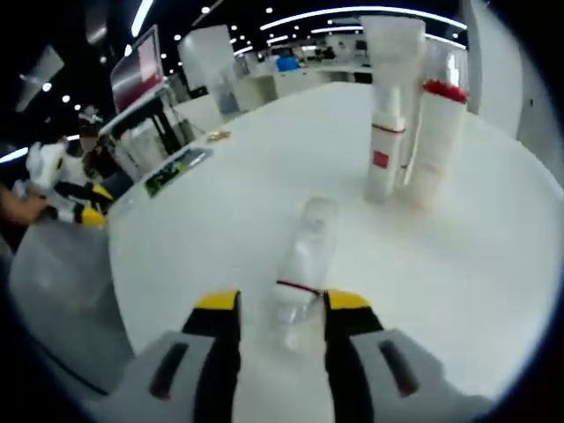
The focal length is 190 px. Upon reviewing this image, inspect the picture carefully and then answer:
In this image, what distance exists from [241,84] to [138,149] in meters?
2.542

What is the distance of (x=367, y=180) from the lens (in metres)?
0.168

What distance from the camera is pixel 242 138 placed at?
14.29 inches

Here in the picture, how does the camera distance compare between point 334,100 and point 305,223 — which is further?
point 334,100

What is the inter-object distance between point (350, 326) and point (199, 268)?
0.470 ft

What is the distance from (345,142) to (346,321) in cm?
27.0

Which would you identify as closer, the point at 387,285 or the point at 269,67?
the point at 387,285

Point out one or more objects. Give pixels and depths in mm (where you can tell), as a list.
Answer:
- tall tube [391, 53]
- red-capped bottle [435, 132]
- slim bottle [383, 145]: 129 mm
- clear bottle [303, 256]

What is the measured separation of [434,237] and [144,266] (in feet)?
1.032

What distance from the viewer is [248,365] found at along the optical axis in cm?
9.2

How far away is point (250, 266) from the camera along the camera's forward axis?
151 mm

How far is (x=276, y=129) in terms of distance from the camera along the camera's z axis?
1.177ft

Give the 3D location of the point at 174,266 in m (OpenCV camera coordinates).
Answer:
(-0.112, 0.059, 0.162)

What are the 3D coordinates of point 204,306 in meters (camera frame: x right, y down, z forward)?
(-0.043, 0.053, 0.084)

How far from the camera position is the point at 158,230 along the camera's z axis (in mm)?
208

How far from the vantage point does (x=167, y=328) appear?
0.114 metres

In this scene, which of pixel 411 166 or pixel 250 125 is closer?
pixel 411 166

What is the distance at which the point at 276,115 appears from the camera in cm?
43.9
